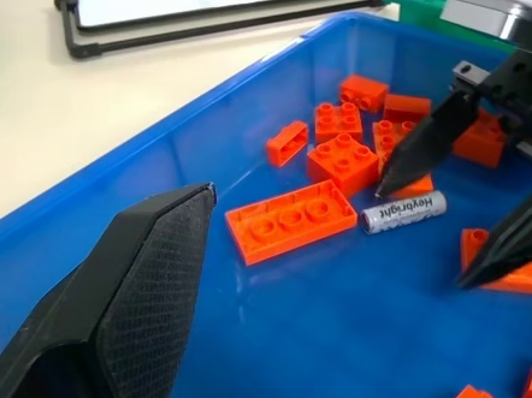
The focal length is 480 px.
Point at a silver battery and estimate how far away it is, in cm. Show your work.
Pixel: (411, 209)
Edges: (361, 223), (445, 201)
Apparent size = sqrt((445 - 361)**2 + (223 - 201)**2) = 87 px
Real size ~ 4.6 cm
Distance from the camera = focal length * real size / apparent size = 480 * 4.6 / 87 = 25.4 cm
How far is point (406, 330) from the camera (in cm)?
20.4
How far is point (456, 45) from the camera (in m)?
0.297
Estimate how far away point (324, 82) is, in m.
0.321
